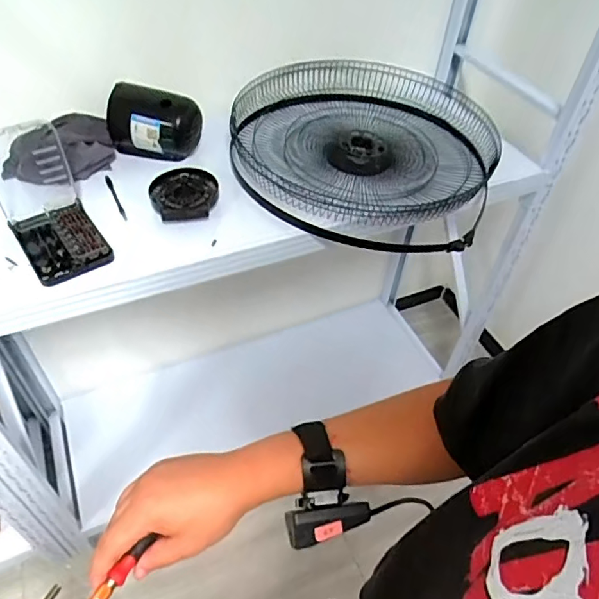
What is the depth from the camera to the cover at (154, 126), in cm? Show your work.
Edges: (106, 121), (202, 121)
Real span across the line of sight ≈ 17.5 cm
Apparent span = 202 - 106 = 96 px
Focal length ≈ 510 px
Depth = focal length × real span / apparent span = 510 × 17.5 / 96 = 93.0 cm
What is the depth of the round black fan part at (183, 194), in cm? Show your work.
Edges: (148, 194), (219, 194)
Real span across the line of sight ≈ 11.8 cm
Apparent span = 219 - 148 = 71 px
Depth = focal length × real span / apparent span = 510 × 11.8 / 71 = 84.8 cm
